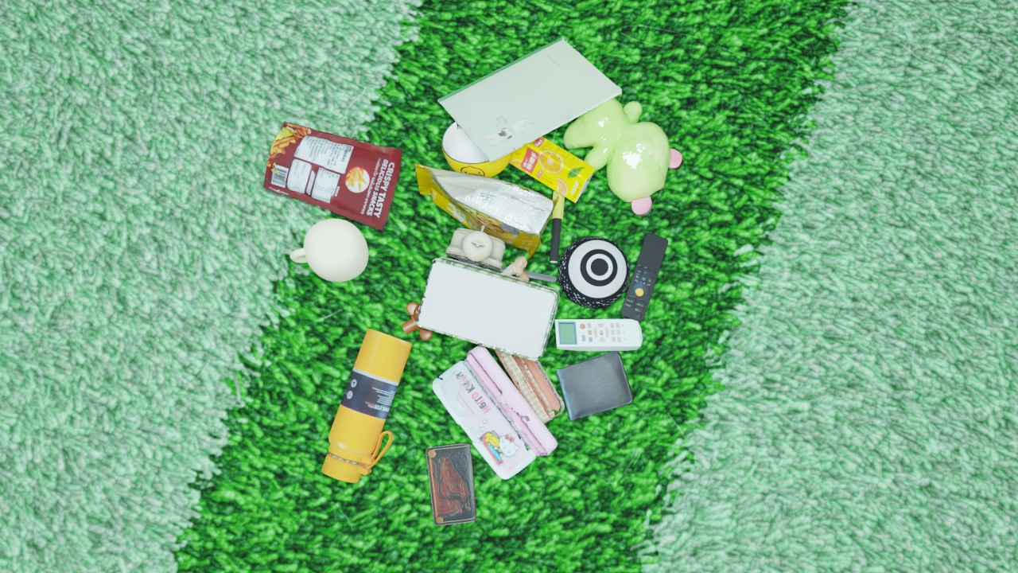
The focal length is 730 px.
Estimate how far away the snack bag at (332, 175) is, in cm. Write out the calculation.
Opposite edges: (267, 159), (394, 190)
Physical size ~ 21.5 cm
Size in pixels = sqrt((394 - 267)**2 + (190 - 159)**2) = 131 px
Depth = focal length * physical size / size in pixels = 730 * 21.5 / 131 = 119.8 cm
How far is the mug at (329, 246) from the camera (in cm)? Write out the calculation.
Opposite edges: (289, 254), (368, 254)
Physical size ~ 12.6 cm
Size in pixels = 368 - 289 = 79 px
Depth = focal length * physical size / size in pixels = 730 * 12.6 / 79 = 116.4 cm
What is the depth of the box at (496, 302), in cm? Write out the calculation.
Opposite edges: (424, 289), (552, 327)
Physical size ~ 20.5 cm
Size in pixels = sqrt((552 - 424)**2 + (327 - 289)**2) = 134 px
Depth = focal length * physical size / size in pixels = 730 * 20.5 / 134 = 111.7 cm
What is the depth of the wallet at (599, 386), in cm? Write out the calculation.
Opposite edges: (563, 397), (626, 377)
Physical size ~ 10.9 cm
Size in pixels = sqrt((626 - 563)**2 + (397 - 377)**2) = 66 px
Depth = focal length * physical size / size in pixels = 730 * 10.9 / 66 = 120.6 cm
